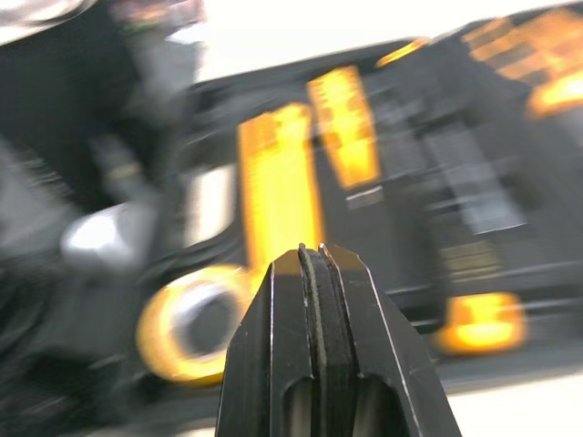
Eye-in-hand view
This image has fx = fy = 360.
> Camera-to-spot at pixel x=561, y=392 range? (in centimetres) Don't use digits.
thirteen centimetres
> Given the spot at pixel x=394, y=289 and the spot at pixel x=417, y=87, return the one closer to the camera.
the spot at pixel x=394, y=289
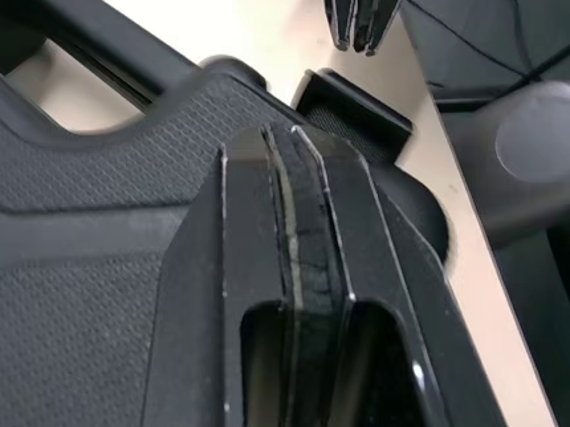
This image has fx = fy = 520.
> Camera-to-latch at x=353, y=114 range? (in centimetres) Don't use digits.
fifteen centimetres
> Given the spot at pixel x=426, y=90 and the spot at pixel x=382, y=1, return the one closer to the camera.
the spot at pixel x=382, y=1
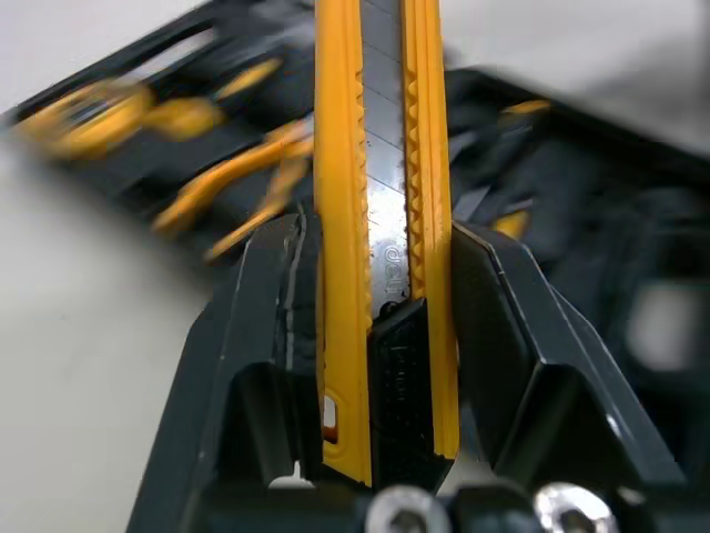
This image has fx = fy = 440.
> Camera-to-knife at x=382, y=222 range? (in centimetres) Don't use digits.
nine centimetres
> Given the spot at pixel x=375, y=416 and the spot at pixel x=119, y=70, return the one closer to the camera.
the spot at pixel x=375, y=416
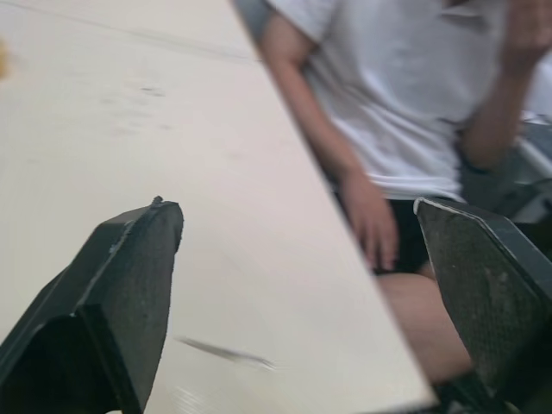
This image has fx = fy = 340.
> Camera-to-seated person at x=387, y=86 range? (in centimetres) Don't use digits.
sixty-five centimetres
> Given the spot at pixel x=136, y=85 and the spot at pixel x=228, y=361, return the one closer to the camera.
the spot at pixel x=228, y=361
